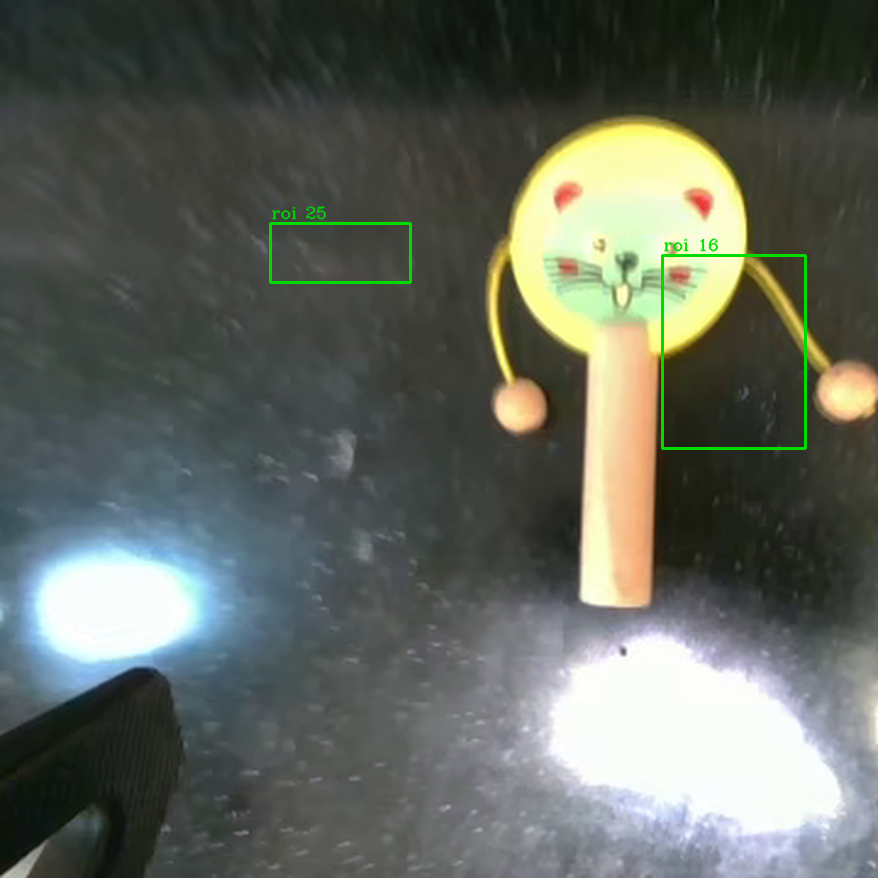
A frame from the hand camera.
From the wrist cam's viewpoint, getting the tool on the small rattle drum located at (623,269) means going up.
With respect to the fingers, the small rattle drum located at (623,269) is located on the right.
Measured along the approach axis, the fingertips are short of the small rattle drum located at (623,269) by 3.6 in.
